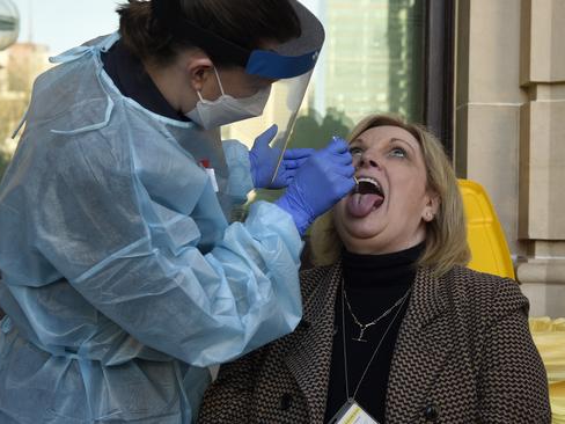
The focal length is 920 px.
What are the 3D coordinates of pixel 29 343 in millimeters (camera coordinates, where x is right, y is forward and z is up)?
(-508, 1857, -264)

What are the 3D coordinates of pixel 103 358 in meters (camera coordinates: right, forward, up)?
(-0.35, 1.79, -0.28)

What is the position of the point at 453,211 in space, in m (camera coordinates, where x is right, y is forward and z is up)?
(0.47, 2.50, 0.00)

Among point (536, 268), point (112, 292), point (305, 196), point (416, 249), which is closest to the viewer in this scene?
point (112, 292)

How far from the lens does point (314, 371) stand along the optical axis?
2223 millimetres

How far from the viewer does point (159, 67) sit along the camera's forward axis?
178 centimetres

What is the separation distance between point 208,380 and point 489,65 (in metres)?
1.97

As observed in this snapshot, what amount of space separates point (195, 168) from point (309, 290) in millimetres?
828

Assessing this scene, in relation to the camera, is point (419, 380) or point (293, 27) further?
point (419, 380)

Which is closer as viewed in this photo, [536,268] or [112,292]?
[112,292]

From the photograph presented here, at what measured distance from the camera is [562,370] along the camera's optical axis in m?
2.66

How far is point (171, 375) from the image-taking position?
1930 millimetres

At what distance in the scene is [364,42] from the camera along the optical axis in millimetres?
4040

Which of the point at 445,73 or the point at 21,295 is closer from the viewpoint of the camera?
the point at 21,295

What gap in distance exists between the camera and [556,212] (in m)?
3.49

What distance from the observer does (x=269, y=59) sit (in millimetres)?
1737

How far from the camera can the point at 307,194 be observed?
201cm

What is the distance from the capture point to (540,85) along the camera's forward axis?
3550 mm

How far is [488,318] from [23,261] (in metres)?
1.08

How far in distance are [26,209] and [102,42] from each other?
0.40 m

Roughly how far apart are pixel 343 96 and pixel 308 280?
66.1 inches

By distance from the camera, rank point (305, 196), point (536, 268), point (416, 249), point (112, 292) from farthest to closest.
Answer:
point (536, 268), point (416, 249), point (305, 196), point (112, 292)

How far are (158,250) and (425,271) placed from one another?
3.08 ft
